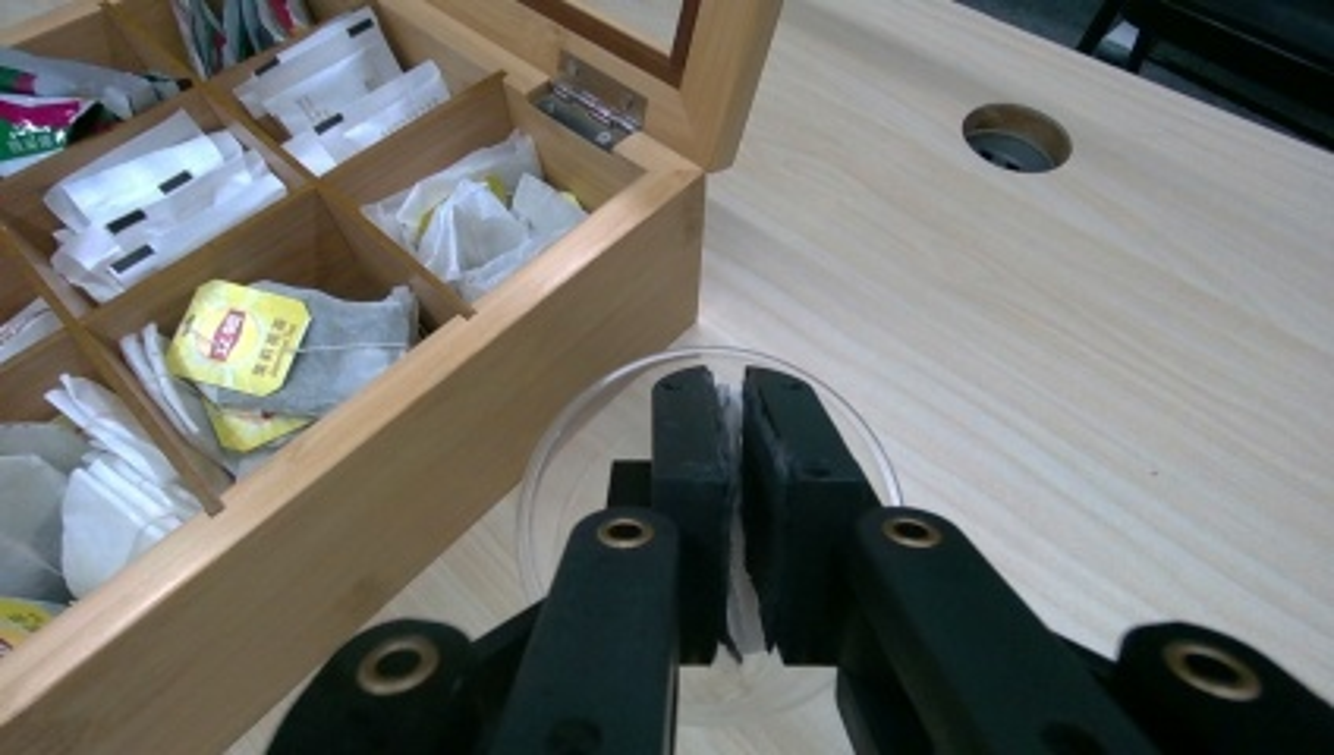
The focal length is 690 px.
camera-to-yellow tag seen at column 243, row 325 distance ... 184 millimeters
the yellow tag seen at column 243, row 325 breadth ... 31 millimeters
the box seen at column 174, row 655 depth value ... 148 millimeters
